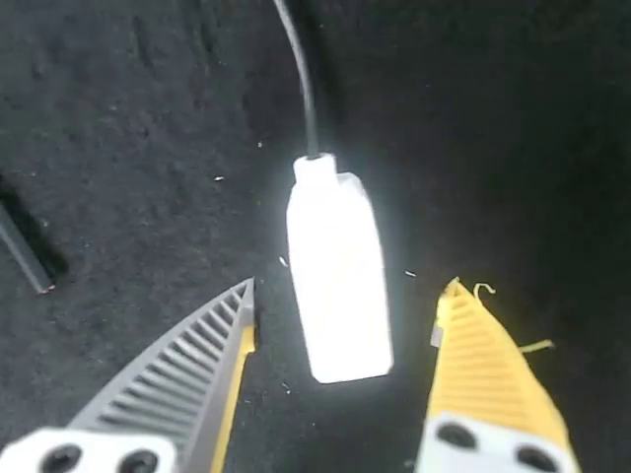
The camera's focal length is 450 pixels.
**farther from camera: the white socket at pixel (337,286) than the spot at pixel (18,362)? Write 1 for yes and 0 for no.**
0

**ok so the spot at pixel (96,410) and the spot at pixel (575,290), which one is further away from the camera in this shot**
the spot at pixel (575,290)

**how far apart the white socket at pixel (337,286) and the spot at pixel (92,436)
I need it in mm.**
65 millimeters

**How much distance separates the camera from the spot at pixel (302,88)? I need it in mm.**
120 millimeters

**Tell me the distance from the viewpoint to the spot at pixel (605,28). I need it in mm.**
116 millimeters

**Give me the range from the camera to the spot at pixel (92,436). I need it in mm.**
72 millimeters

